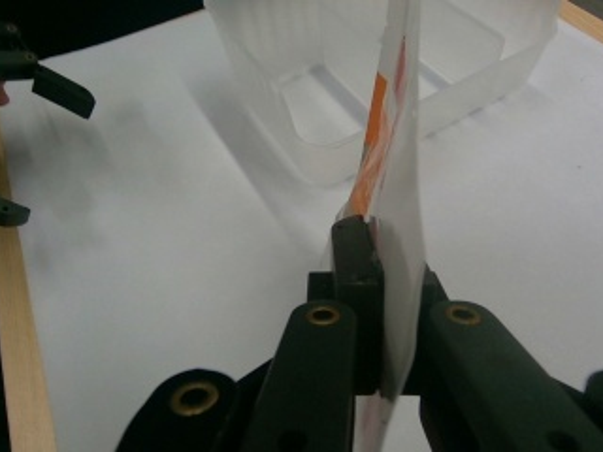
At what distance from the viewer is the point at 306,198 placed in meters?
0.293

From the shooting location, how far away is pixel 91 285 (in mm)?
278

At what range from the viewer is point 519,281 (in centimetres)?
24.2

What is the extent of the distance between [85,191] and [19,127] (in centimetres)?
10.5

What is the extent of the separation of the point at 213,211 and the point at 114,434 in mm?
147

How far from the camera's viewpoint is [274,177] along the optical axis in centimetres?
30.8

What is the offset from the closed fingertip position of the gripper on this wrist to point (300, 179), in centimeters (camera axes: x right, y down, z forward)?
(-1.7, -4.0, 19.2)

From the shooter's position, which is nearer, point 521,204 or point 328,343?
point 328,343

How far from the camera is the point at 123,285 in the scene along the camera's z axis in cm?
27.6

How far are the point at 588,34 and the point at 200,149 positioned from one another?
0.390 m

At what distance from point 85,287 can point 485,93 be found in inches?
12.39

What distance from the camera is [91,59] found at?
40.7 cm

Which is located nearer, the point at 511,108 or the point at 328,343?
the point at 328,343

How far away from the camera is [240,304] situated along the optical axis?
259mm

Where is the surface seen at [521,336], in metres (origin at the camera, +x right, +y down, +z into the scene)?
(0.126, 0.063, 0.225)

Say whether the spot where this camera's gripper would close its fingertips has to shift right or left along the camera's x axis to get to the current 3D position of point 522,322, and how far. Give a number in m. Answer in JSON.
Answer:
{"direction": "right", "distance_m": 0.112}

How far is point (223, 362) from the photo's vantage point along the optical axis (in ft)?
0.792

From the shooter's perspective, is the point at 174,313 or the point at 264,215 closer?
the point at 174,313

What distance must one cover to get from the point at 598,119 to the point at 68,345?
0.407 meters

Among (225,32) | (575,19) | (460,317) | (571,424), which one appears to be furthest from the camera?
(575,19)

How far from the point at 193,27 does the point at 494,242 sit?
1.172ft

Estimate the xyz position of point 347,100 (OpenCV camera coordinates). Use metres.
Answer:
(0.039, -0.105, 0.342)

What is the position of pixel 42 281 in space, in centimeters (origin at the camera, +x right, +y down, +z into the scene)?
(-17.1, 3.7, 28.4)

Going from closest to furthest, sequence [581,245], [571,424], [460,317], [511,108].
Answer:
[571,424], [460,317], [581,245], [511,108]

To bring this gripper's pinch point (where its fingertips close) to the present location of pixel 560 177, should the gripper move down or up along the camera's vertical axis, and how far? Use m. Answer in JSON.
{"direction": "up", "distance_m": 0.041}

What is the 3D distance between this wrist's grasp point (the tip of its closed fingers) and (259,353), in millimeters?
152

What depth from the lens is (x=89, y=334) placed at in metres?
0.260
